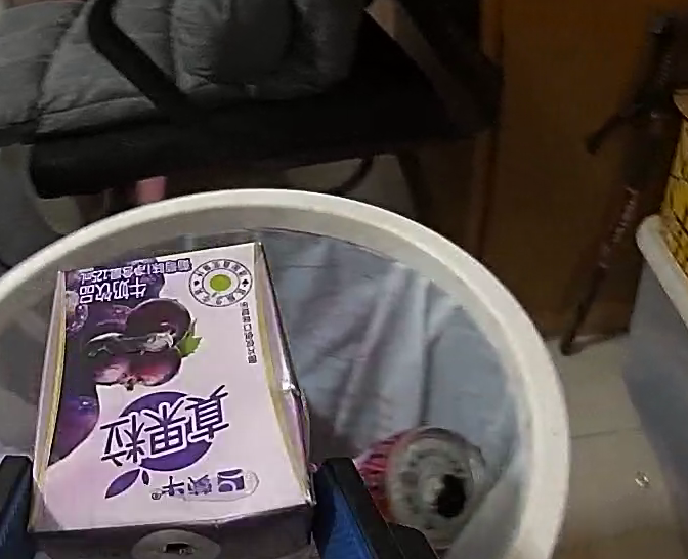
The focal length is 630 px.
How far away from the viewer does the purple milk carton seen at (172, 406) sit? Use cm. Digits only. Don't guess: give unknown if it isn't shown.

11.4

